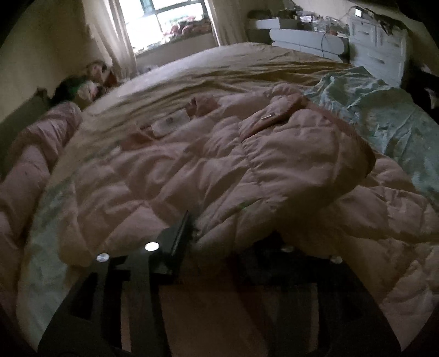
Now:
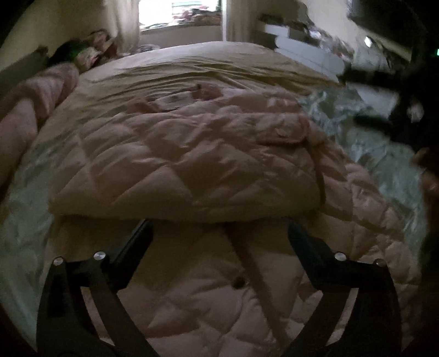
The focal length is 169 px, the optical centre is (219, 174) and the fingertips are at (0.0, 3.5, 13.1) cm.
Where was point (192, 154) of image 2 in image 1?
[169, 185]
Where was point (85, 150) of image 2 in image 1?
[76, 198]
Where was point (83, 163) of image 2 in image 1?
[74, 212]
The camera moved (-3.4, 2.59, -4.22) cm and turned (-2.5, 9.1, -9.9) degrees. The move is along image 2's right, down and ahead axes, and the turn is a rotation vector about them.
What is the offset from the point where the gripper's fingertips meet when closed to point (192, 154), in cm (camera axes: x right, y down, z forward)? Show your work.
Same point in image 1: (169, 185)
Lens distortion: small
Corrected for the turn = (169, 185) rotated by (2.5, -9.1, 9.9) degrees = (138, 166)
Parallax in x = 138 - 192 = -54 px
Pixels from centre = 138 - 219 = -81 px
Depth = (focal length · move right - pixels from centre · move ahead) / parallax = (169 · (-3.4) - (-81) · (-4.22)) / (-54) = (-574.6 - 341.82) / (-54) = -916.42 / (-54) = 17.0 cm
Right of the camera = (x - centre x) · depth / focal length = (192 - 219) · 17.0 / 169 = -2.7 cm
Down from the camera = (y - centre y) · depth / focal length = (154 - 174) · 17.0 / 169 = -2.0 cm
Offset = (right, down, depth) - fingertips = (-2.7, -2.0, 17.0) - (0.0, 3.5, 13.1) = (-2.7, -5.5, 3.9) cm
Would closing now pinch that exact spot? no
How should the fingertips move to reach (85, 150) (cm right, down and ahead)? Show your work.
Same point in image 1: (76, 198)
Lens distortion: too large to triangulate
Depth by eye ≈ 18.2 cm
Right of the camera ≈ -19.0 cm
Down from the camera ≈ -3.4 cm
Offset = (right, down, depth) - fingertips = (-19.0, -3.4, 18.2) - (0.0, 3.5, 13.1) = (-19.0, -6.9, 5.1) cm
Would closing now pinch that exact spot? no
